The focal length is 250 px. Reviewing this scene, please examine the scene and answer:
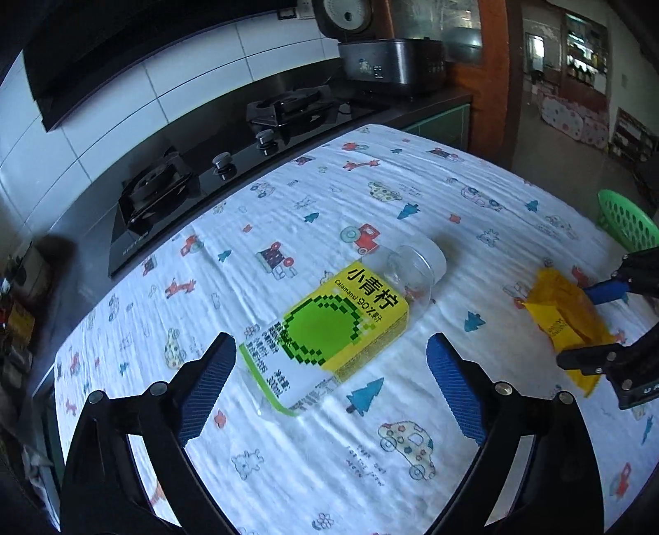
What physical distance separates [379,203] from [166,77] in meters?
0.80

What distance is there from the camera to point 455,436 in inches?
4.79

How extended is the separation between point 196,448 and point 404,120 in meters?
0.68

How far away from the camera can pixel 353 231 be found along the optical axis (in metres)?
0.25

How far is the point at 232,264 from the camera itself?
10.22 inches

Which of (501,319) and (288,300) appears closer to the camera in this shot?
(501,319)

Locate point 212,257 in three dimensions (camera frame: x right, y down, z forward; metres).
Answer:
(-0.140, -0.010, 0.276)

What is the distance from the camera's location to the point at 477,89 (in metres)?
0.61

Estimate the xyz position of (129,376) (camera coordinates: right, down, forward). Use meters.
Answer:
(-0.219, 0.120, 0.190)

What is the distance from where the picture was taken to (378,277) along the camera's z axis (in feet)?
0.53

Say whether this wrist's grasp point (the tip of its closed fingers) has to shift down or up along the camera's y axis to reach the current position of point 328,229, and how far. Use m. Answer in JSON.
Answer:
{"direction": "up", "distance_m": 0.072}

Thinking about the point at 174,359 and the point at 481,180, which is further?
the point at 481,180

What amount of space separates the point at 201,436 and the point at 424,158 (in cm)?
41.5

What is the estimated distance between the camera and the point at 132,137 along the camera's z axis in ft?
1.75

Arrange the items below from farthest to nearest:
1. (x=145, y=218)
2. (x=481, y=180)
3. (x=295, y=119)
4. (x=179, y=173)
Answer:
(x=295, y=119) > (x=179, y=173) > (x=145, y=218) > (x=481, y=180)

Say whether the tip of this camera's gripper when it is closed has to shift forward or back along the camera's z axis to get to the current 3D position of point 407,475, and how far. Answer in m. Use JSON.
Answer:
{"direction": "back", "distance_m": 0.018}

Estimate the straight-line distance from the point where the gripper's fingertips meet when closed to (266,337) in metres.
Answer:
0.04

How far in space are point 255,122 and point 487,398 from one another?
0.79 meters

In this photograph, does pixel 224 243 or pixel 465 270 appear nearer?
pixel 465 270

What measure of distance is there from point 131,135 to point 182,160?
0.34m

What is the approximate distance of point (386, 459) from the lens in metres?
0.12

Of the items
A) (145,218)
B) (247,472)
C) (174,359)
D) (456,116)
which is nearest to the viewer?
(247,472)

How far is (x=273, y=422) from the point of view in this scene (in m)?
0.15

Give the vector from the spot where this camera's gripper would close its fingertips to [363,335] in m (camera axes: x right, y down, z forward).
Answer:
(0.018, 0.004, 0.009)

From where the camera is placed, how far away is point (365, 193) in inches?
11.49

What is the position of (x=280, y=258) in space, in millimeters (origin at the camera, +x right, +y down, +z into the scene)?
(-51, -8, 251)

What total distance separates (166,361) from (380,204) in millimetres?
281
